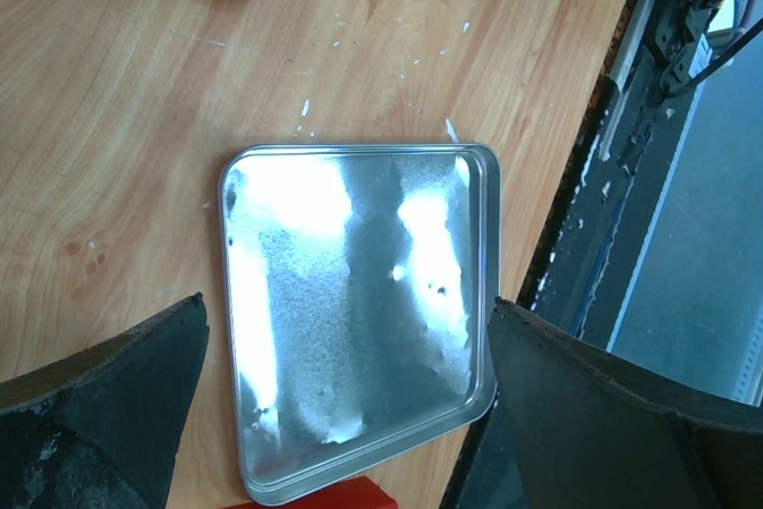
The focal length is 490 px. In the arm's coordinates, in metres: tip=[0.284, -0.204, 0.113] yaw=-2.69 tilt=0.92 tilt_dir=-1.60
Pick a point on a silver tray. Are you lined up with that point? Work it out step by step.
Silver tray: at (362, 222)
Where the gripper would land if it went straight down: (237, 265)
Error right in the picture ≈ 0.073 m
Error up in the picture ≈ 0.019 m
Picture right, in the arm's axes = (cos(yaw), sin(yaw)) = (cos(-2.69), sin(-2.69)) = (-0.900, -0.436)
Picture up, in the arm's axes = (-sin(yaw), cos(yaw)) = (0.436, -0.900)
Move = error right × picture right + error up × picture up = 0.073 × (-0.900, -0.436) + 0.019 × (0.436, -0.900) = (-0.057, -0.049) m
Goal = tip + move = (0.284, -0.204) + (-0.057, -0.049) = (0.227, -0.253) m
Distance to move = √((-0.057)² + (-0.049)²) = 0.075 m
Lined up (within 0.02 m)? 0.075 ≥ 0.02, so no
